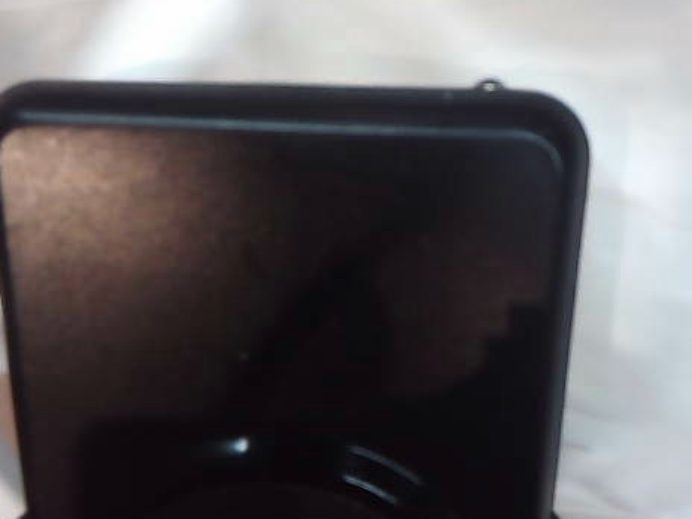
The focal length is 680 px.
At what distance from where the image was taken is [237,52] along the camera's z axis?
22.7cm

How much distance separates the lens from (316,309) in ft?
0.254

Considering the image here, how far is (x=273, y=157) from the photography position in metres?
0.075

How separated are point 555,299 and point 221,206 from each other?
39 mm

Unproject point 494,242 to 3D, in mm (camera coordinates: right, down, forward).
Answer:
(16, -2, 75)

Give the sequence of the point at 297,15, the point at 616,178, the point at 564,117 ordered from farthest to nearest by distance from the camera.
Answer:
1. the point at 297,15
2. the point at 616,178
3. the point at 564,117

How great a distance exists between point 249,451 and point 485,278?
34 millimetres

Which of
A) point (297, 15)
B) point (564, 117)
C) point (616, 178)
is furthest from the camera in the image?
point (297, 15)

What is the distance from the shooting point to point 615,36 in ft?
0.535

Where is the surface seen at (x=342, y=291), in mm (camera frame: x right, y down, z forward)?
(0, 4, 77)

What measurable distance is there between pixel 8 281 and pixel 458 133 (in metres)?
0.055

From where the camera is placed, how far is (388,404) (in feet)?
0.260

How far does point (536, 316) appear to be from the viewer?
0.077 meters

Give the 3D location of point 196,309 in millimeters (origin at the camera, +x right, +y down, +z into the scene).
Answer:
(-17, 6, 79)

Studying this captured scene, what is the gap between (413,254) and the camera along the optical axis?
0.075 m

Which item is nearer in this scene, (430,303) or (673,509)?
(430,303)

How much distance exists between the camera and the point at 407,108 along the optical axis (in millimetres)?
73

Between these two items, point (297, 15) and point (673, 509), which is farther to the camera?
point (297, 15)

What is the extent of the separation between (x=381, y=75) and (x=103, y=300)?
140 mm

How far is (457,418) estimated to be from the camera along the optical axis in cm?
8.0

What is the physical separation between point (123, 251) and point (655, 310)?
0.460 feet

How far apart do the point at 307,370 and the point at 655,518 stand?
0.147 metres

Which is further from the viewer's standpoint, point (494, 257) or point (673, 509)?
point (673, 509)
